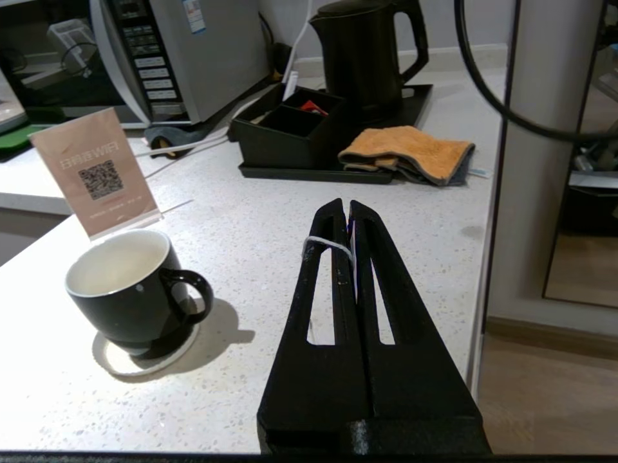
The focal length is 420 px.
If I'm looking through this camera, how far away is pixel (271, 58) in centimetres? around 102.7 centimeters
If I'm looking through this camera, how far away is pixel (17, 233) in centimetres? around 91.8 centimeters
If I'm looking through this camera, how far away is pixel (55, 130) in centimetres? around 49.9 centimeters
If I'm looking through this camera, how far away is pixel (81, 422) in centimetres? around 34.6 centimeters
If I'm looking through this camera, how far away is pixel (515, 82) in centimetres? around 88.2 centimeters
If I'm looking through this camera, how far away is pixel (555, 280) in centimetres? around 147.1 centimeters
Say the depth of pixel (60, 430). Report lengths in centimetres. around 34.3 centimeters
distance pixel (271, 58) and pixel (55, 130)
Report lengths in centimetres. around 64.3 centimeters
